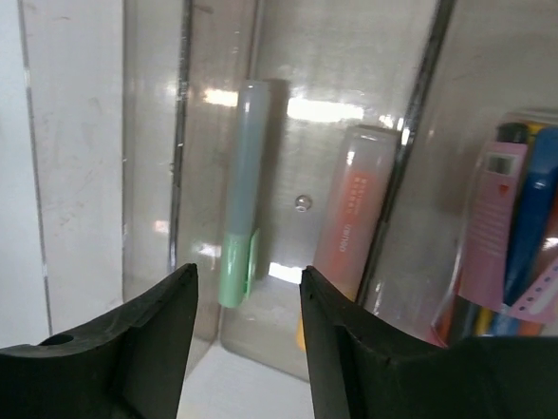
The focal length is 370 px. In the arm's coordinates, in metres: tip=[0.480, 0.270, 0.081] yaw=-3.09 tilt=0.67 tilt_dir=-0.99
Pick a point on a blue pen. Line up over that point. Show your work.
Blue pen: at (540, 185)
Where the gripper would land: (293, 230)
Error right in the image ≈ 0.095 m
Error up in the image ≈ 0.040 m
Image right, in the arm's axes = (cos(yaw), sin(yaw)) = (cos(-3.09), sin(-3.09)) = (-0.999, -0.052)
Image up, in the arm's axes = (-sin(yaw), cos(yaw)) = (0.052, -0.999)
Move = error right × image right + error up × image up = 0.095 × (-0.999, -0.052) + 0.040 × (0.052, -0.999) = (-0.093, -0.045) m
Target = tip + move = (0.480, 0.270) + (-0.093, -0.045) = (0.387, 0.225) m
Length of the move = √((-0.093)² + (-0.045)²) = 0.103 m
Already lined up (within 0.02 m)? 0.103 ≥ 0.02, so no
